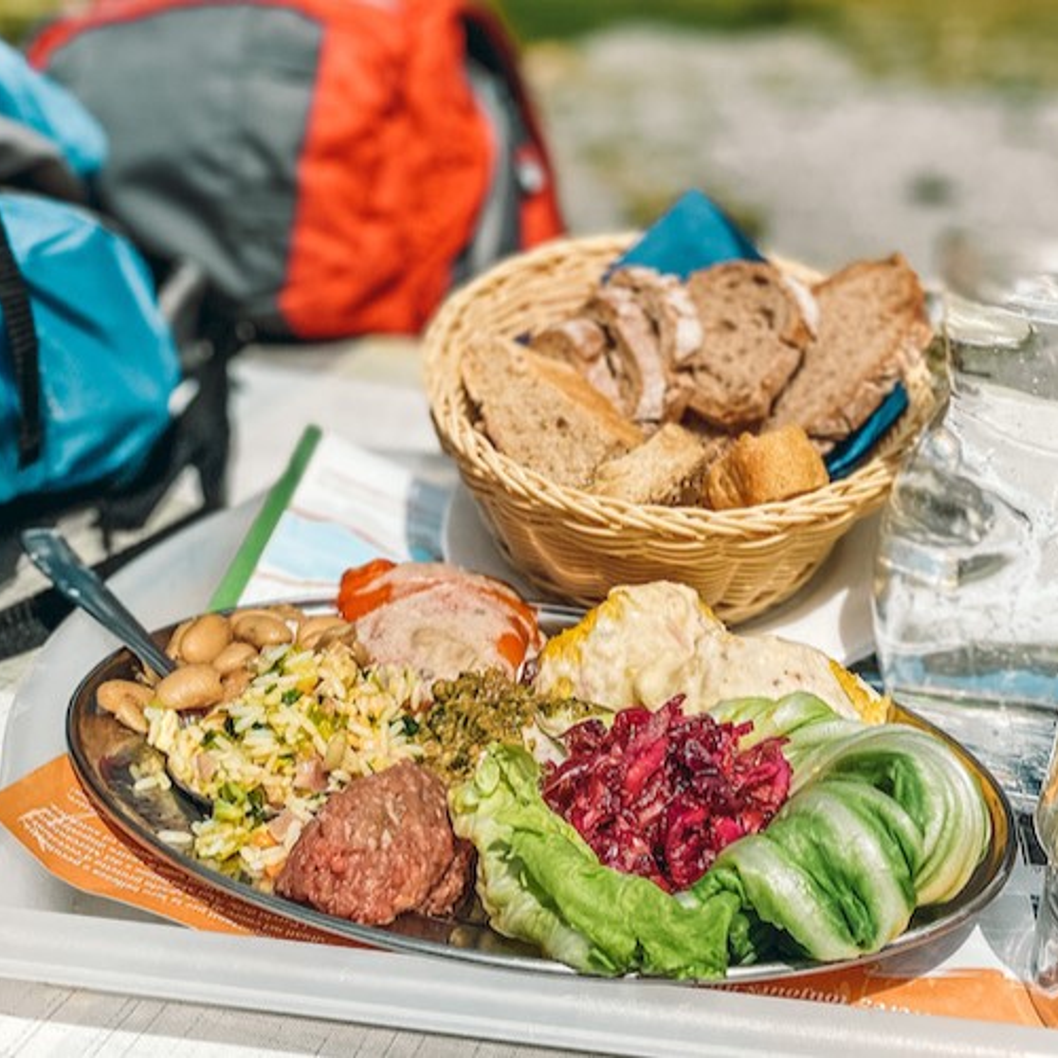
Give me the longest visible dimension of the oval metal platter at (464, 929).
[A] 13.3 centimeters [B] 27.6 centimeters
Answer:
[B] 27.6 centimeters
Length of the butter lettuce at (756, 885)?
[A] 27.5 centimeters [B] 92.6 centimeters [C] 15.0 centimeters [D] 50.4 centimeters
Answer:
[C] 15.0 centimeters
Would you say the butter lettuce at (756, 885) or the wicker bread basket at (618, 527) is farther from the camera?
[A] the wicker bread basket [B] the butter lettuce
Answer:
[A] the wicker bread basket
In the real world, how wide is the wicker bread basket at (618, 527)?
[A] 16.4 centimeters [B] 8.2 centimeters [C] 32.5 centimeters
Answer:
[A] 16.4 centimeters
